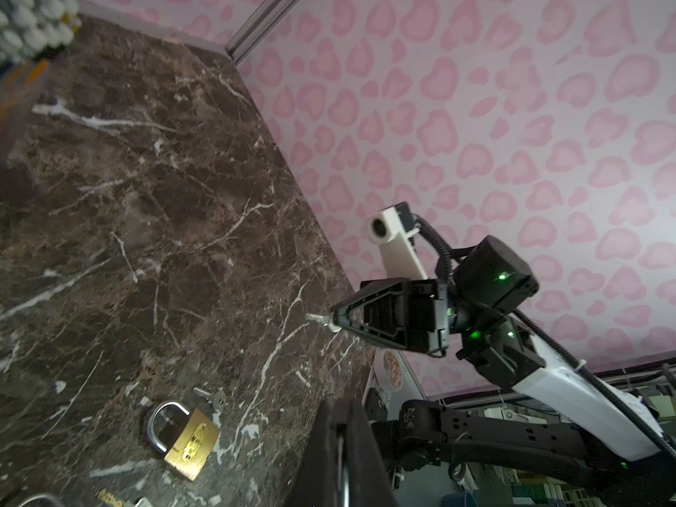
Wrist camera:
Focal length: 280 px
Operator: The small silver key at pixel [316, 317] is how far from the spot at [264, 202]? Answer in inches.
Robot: Roughly 8.7 in
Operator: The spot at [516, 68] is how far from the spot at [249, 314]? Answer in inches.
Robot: Roughly 24.5 in
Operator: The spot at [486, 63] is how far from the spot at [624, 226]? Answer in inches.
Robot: Roughly 16.1 in
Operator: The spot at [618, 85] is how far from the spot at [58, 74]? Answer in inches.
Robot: Roughly 32.2 in
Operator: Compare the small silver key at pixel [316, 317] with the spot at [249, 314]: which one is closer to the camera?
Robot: The spot at [249, 314]
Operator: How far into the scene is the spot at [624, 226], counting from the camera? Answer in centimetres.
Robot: Roughly 56.5 cm
